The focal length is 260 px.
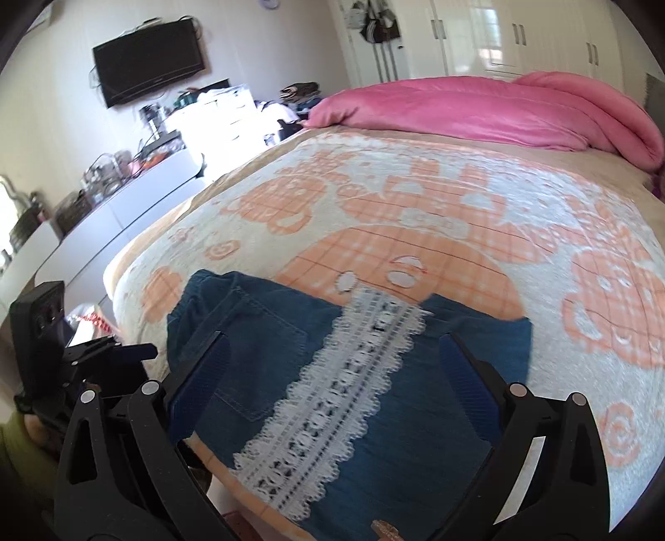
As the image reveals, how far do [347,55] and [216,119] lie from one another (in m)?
2.460

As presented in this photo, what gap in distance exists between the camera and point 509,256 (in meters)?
0.264

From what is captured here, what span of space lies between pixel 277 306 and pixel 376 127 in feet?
2.542

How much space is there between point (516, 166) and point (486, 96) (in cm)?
35.0

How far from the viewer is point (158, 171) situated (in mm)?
1086

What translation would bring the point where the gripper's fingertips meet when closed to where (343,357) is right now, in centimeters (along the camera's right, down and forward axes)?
(0.8, 3.9, 7.1)

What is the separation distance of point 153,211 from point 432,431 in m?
1.460

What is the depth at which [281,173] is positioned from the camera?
625mm

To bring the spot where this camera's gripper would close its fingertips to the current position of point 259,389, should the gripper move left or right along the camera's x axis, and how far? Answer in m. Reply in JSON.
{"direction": "left", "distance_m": 0.065}

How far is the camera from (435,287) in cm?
26.2

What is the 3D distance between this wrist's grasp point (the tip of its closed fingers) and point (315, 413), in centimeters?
8.5

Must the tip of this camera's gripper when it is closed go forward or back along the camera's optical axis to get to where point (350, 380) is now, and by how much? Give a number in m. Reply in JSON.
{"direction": "forward", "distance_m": 0.053}

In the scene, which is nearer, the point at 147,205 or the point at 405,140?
the point at 405,140

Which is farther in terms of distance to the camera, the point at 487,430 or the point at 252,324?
the point at 252,324

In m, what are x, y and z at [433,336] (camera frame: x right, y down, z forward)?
(0.086, 0.060, 0.200)

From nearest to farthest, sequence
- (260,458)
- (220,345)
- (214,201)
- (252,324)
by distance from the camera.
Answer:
1. (220,345)
2. (260,458)
3. (252,324)
4. (214,201)

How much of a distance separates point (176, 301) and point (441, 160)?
589 millimetres

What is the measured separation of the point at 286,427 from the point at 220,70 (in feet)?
7.294

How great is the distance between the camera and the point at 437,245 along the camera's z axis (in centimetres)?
30.8

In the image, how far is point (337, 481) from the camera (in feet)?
0.436

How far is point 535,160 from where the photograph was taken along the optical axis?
45.6 centimetres

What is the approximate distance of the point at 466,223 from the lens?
32.6 cm

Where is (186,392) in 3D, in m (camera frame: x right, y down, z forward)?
(-0.047, 0.041, 0.066)

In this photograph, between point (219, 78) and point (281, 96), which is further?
point (281, 96)

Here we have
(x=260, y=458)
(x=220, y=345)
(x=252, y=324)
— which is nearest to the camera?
(x=220, y=345)

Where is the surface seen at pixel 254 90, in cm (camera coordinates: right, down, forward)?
(-67.1, -149.7, 175.5)

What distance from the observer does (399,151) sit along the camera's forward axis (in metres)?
0.580
